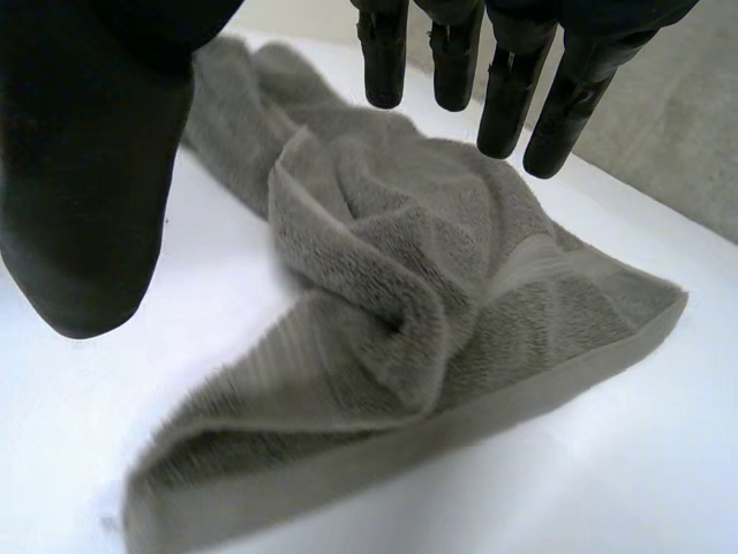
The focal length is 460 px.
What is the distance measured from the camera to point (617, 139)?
26.13 inches

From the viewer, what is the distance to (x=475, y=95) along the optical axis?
32.09 inches

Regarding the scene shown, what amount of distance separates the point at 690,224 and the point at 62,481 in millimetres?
707

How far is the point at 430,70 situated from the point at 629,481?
821mm

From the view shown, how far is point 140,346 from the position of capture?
0.683 feet

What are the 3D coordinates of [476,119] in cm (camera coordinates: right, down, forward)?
(17.6, -24.3, 71.6)

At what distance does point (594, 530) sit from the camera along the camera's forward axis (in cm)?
20.0

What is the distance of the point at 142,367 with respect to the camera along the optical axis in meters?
0.201

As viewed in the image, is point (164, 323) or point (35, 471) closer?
point (35, 471)

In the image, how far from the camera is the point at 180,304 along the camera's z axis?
0.233 metres

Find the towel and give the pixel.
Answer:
[403, 300]

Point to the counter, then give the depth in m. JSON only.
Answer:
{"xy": [578, 461], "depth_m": 0.226}

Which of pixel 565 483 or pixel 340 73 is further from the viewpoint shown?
pixel 340 73

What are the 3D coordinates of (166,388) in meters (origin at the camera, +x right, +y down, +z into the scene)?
(-0.086, 0.050, 0.197)

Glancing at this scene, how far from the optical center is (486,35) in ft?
2.551

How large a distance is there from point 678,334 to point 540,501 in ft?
0.756

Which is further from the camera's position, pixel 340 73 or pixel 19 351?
pixel 340 73

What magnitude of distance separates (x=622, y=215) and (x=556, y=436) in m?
0.410

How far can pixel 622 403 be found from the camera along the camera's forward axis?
0.867 ft
